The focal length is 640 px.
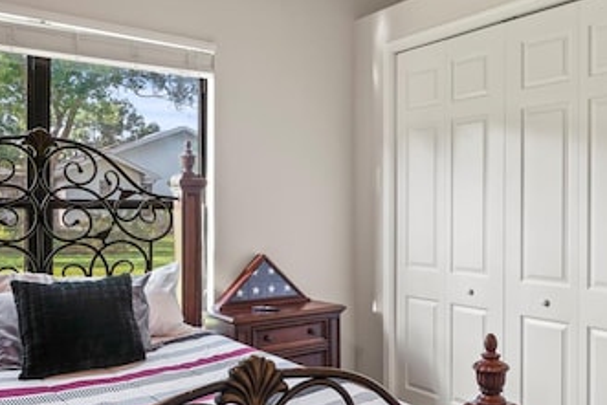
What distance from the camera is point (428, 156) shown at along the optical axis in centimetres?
360

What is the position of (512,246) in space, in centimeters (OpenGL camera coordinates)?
(104, -22, -310)

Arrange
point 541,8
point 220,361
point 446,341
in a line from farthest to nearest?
point 446,341 → point 541,8 → point 220,361

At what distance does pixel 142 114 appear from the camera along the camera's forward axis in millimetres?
3459

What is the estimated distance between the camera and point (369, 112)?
3.97 m

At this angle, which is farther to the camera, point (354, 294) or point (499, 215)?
point (354, 294)

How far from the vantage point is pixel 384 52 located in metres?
3.84

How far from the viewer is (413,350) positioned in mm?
3710

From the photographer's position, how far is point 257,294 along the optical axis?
3.53 metres

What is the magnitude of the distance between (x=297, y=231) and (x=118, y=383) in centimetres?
179

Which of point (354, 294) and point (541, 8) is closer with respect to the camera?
point (541, 8)

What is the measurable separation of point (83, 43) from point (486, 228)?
7.15 feet

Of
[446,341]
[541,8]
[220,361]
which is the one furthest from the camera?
[446,341]

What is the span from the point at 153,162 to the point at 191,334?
3.30 ft

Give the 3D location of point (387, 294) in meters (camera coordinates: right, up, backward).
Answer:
(0.52, -0.55, -3.86)

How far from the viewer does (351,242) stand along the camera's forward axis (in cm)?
407

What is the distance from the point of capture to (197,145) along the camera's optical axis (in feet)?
11.9

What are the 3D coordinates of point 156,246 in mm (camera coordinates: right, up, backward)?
(-746, -227, -3420)

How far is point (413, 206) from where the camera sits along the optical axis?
370 cm

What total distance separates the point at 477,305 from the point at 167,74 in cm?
204

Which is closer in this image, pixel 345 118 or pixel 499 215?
pixel 499 215

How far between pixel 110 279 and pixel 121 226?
700 mm

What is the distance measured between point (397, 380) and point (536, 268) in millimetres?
1246
